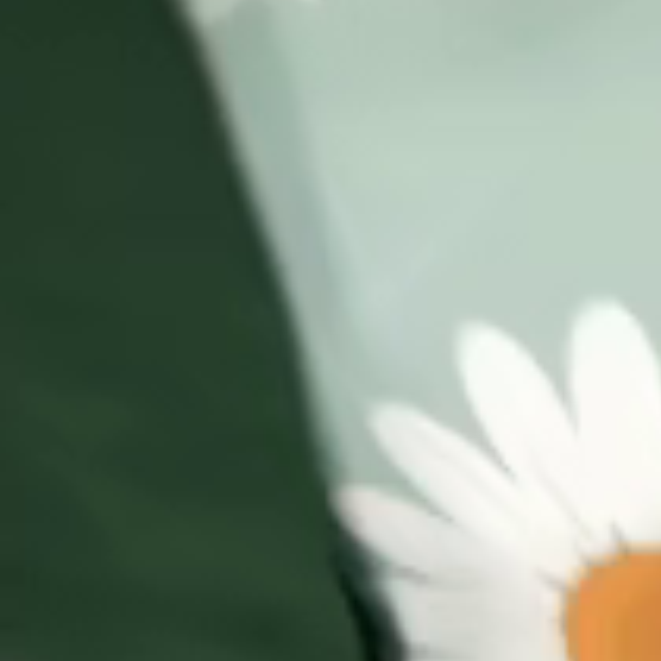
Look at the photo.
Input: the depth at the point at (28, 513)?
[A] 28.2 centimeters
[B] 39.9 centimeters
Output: [A] 28.2 centimeters
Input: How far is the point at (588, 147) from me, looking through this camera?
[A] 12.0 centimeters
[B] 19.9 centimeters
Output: [B] 19.9 centimeters
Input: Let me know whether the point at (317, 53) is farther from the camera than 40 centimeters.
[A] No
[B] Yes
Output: [A] No
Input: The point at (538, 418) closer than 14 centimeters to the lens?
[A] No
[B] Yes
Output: [A] No
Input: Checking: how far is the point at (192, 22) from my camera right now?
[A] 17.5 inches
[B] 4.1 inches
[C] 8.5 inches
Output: [C] 8.5 inches
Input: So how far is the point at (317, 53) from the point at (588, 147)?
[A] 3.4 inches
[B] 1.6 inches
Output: [B] 1.6 inches
